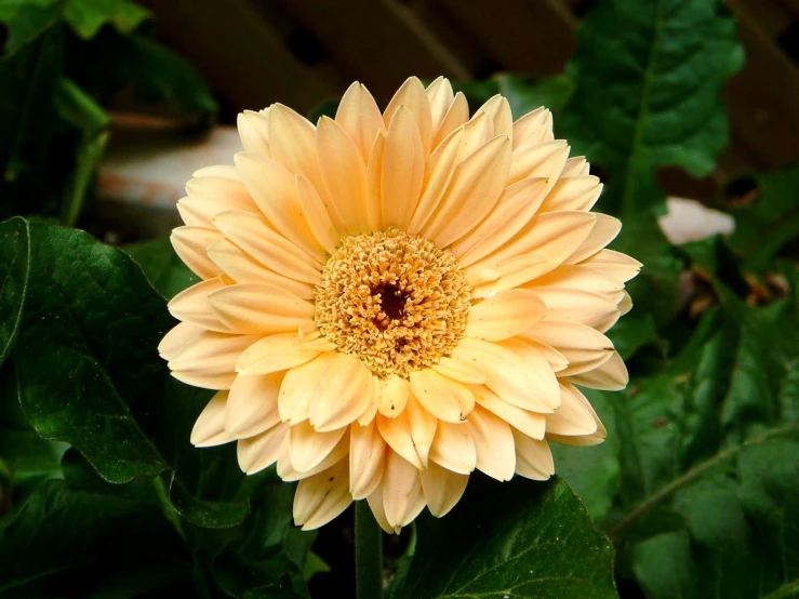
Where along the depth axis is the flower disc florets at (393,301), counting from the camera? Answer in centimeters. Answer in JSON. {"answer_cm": 27.2}
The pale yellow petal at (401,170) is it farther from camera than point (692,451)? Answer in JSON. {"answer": false}
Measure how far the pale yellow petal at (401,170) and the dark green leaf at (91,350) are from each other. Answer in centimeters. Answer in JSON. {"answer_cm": 7.6}
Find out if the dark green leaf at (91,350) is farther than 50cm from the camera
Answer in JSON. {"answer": false}
